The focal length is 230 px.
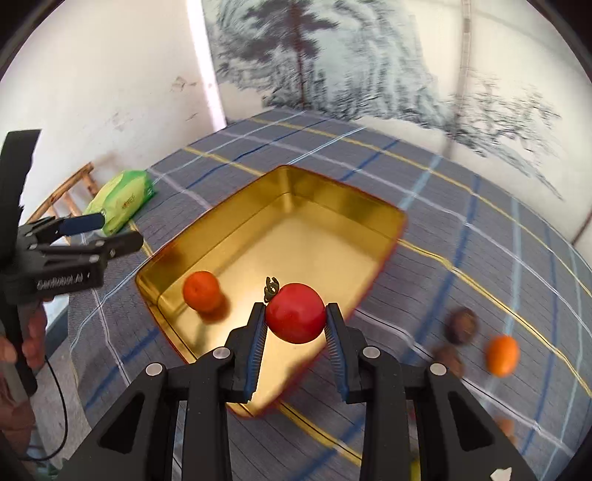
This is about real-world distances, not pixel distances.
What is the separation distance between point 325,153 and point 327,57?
40.5cm

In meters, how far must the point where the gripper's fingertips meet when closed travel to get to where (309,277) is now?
0.103

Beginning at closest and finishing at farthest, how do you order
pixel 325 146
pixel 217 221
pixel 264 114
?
1. pixel 217 221
2. pixel 325 146
3. pixel 264 114

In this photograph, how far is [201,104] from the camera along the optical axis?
88.6 cm

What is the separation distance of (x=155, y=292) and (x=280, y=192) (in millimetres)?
209

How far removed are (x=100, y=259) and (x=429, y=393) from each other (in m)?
0.186

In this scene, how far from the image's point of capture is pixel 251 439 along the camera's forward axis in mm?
131

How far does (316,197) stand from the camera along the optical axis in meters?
0.294

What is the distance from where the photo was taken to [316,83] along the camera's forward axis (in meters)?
0.581

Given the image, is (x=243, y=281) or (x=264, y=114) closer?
(x=243, y=281)

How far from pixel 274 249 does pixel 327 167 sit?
196mm

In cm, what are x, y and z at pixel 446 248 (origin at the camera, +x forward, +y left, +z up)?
(24.1, -19.3, 0.4)

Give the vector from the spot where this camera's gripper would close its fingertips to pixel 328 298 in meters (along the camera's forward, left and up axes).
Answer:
(0.086, -0.032, -0.009)

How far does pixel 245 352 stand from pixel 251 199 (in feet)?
0.744

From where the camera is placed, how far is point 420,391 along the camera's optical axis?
60 mm

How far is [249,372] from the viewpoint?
71mm

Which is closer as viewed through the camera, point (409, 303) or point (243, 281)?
point (409, 303)

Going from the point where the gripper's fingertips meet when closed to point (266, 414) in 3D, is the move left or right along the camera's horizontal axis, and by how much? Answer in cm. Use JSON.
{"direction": "left", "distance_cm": 2.4}

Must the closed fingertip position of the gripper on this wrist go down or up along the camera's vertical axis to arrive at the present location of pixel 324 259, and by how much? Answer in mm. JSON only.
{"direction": "up", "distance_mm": 27}

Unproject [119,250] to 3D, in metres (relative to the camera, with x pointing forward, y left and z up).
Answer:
(0.138, 0.135, 0.001)

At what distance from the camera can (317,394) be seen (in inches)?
6.08

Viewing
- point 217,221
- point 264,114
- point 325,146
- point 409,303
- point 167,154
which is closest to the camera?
point 409,303

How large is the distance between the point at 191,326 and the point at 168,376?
15.1 cm

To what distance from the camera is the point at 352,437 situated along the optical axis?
5.12 inches

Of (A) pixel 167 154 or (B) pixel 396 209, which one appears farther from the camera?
(A) pixel 167 154

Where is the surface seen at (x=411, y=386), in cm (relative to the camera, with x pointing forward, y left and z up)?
(6.1, -4.0, -4.6)

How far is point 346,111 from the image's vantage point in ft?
1.974
